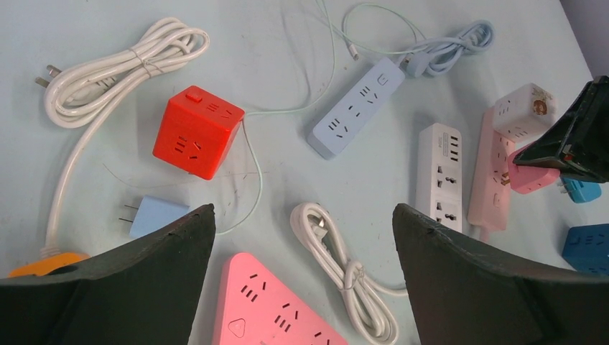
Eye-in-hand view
A scanner reads this picture one horizontal line at a time, beginning with the top line. Which of the plug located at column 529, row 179 or the pink power strip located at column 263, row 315 does it reach first? the plug
Where, left or right, would the plug be in a left-right mirrored copy of the picture? left
In an unaltered print of this photo, which half, right or left, should you tell a friend to check for the plug? right
